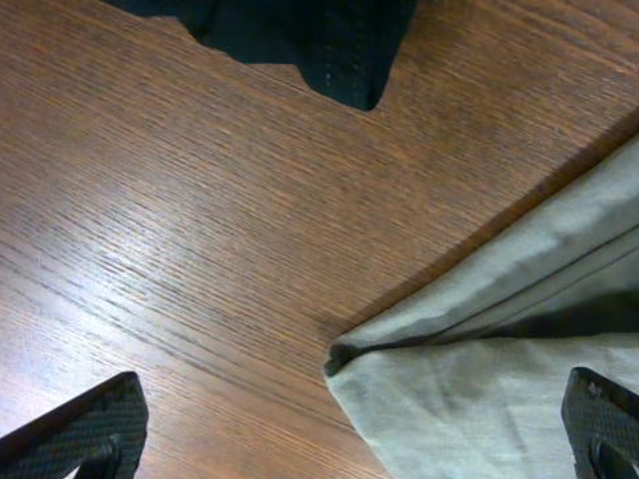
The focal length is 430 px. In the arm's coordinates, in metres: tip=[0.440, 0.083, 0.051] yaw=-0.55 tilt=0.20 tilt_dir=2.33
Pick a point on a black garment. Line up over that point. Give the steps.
Black garment: at (337, 37)
Going straight down, the gripper lands at: (389, 272)
Gap right in the image ≈ -0.010 m
Gap up in the image ≈ 0.072 m
Image right, in the arm's axes = (cos(yaw), sin(yaw)) = (cos(-0.55), sin(-0.55)) = (0.853, -0.523)
Image up, in the arm's axes = (-sin(yaw), cos(yaw)) = (0.523, 0.853)
Move = gap right * image right + gap up * image up = -0.010 * (0.853, -0.523) + 0.072 * (0.523, 0.853) = (0.029, 0.067) m
New position = tip + move = (0.440, 0.083) + (0.029, 0.067) = (0.469, 0.150) m
Length of the move = sqrt(0.029^2 + 0.067^2) = 0.073 m
Lined up already (within 0.02 m)? 0.073 >= 0.02, so no
